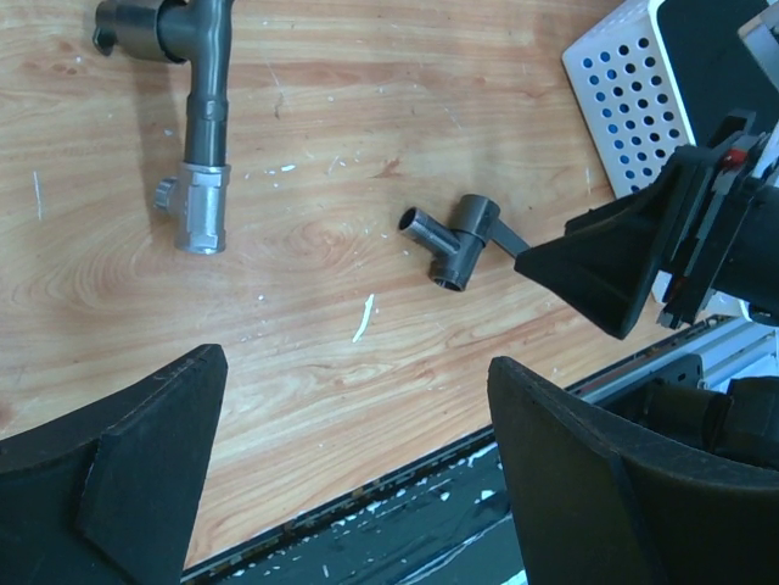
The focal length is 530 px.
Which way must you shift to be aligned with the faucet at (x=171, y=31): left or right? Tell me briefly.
Looks like left.
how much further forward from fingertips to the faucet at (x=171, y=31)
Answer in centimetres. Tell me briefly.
15.7 cm along the approach axis.
